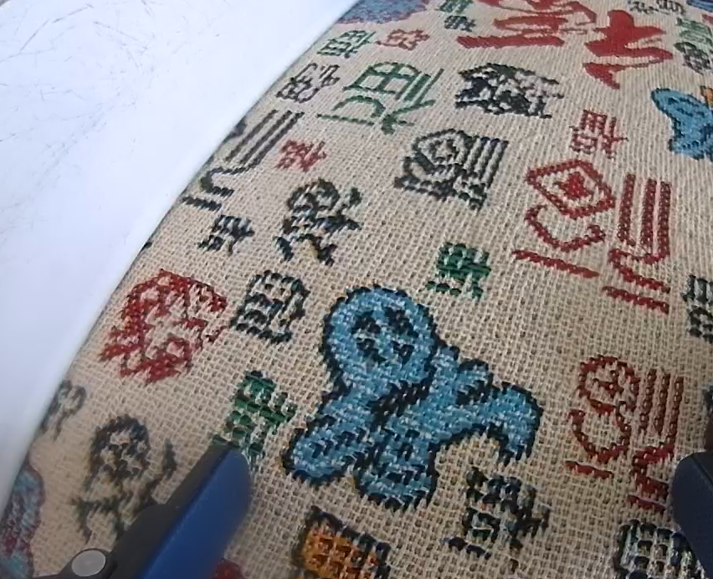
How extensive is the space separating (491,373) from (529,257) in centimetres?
4.1

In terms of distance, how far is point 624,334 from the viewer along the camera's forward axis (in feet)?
0.411

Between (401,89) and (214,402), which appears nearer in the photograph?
(214,402)

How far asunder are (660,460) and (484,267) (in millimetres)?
73

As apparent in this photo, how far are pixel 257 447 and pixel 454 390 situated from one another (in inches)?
2.01

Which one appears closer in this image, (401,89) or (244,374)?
(244,374)

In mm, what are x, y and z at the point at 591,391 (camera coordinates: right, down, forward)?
(58, 25, 117)

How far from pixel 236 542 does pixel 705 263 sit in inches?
6.12

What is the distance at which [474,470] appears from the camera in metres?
0.110

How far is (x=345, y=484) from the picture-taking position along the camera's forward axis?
11.3cm

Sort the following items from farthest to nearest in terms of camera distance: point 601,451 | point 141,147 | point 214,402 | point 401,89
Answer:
point 401,89, point 141,147, point 214,402, point 601,451

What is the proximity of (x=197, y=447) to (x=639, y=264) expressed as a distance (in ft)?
0.447

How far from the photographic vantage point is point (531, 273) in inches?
5.59

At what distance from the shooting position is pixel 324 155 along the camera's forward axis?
19.1 centimetres

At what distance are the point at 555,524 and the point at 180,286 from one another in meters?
0.128

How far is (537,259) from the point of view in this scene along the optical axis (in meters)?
0.145

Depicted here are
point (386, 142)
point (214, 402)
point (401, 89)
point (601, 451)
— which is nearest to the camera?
point (601, 451)

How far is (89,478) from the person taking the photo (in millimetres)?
122

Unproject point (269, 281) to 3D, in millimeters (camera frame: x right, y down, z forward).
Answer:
(-26, -2, 155)

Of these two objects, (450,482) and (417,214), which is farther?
(417,214)

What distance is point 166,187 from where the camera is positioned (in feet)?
0.593

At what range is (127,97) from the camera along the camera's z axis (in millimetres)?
148

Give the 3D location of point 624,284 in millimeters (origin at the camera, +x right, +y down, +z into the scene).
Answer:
(77, -2, 135)
